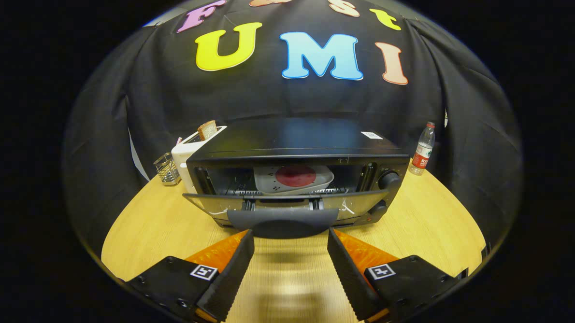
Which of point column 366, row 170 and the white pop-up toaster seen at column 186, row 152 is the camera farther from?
the white pop-up toaster seen at column 186, row 152
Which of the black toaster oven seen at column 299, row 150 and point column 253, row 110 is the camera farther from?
point column 253, row 110
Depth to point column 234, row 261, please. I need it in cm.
roughly 8.2 cm
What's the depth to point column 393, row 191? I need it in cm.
roughly 22.3 cm
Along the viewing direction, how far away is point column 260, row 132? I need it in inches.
roughly 12.2 in
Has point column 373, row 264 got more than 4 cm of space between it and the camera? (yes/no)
yes
